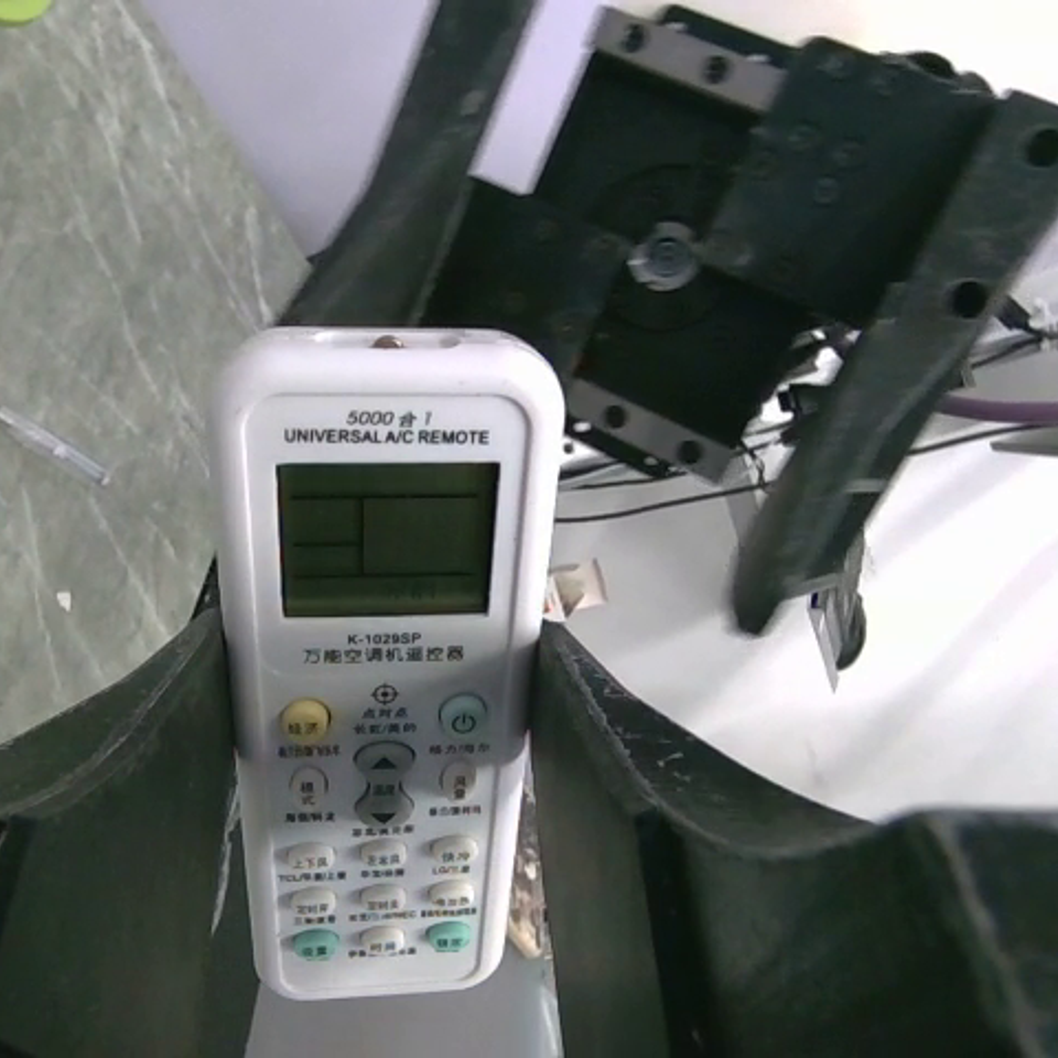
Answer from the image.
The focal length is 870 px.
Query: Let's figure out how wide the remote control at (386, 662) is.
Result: 0.042 meters
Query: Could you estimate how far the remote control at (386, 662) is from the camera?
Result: 0.131 meters
